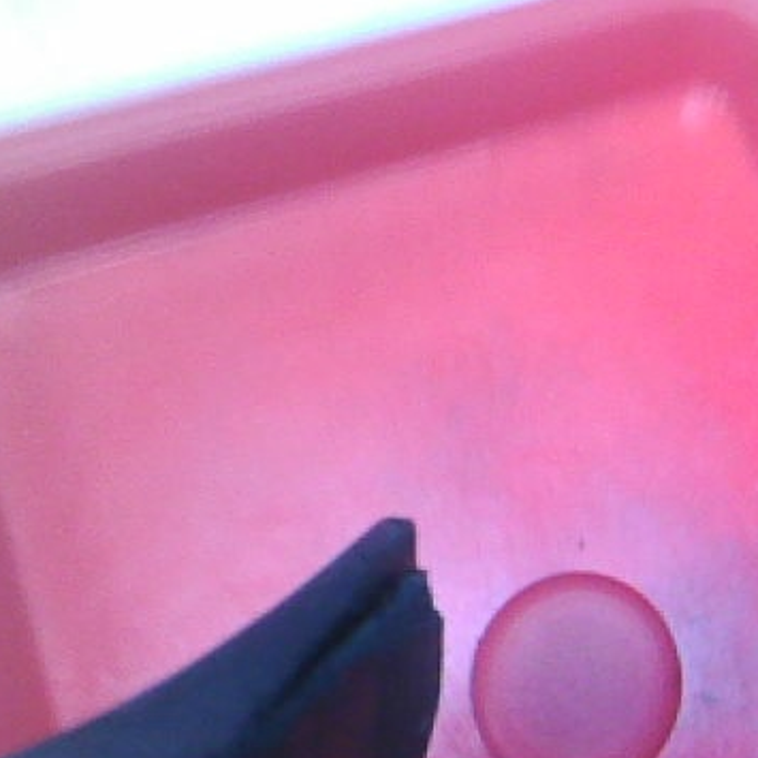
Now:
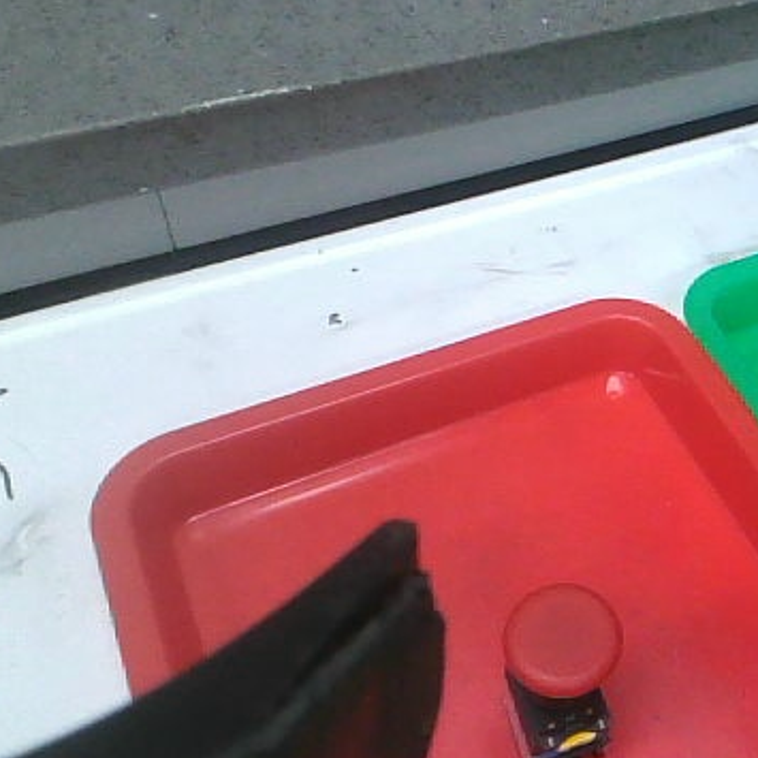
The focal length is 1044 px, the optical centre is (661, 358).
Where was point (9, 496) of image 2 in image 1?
out of view
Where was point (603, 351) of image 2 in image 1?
[681, 48]
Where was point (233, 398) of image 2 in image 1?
[69, 72]
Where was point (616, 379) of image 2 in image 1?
[698, 97]
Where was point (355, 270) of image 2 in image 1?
out of view
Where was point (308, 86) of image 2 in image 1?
out of view
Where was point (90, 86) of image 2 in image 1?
out of view
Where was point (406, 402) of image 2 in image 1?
[345, 122]
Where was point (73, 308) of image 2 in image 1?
out of view
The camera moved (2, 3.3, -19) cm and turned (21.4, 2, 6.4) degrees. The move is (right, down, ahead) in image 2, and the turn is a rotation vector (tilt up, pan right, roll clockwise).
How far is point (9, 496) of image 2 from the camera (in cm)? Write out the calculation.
Match in image 1: out of view, so can't triangulate
Depth by eye ≈ 43.8 cm
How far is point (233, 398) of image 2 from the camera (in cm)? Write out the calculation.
Match in image 1: (69, 72)
Lens distortion: small
With the camera's turn undone = (69, 72) rotated by (-21.4, -2, -6.4) degrees = (25, 536)
Disparity in x = 25 - 233 = -208 px
Pixels from centre = 25 - 661 = -636 px
Depth = (focal length × move right - pixels from centre × move ahead) / disparity = (1044 × 2 - (-636) × (-19)) / (-208) = (2088 - 12084) / (-208) = -9996 / (-208) = 48.1 cm
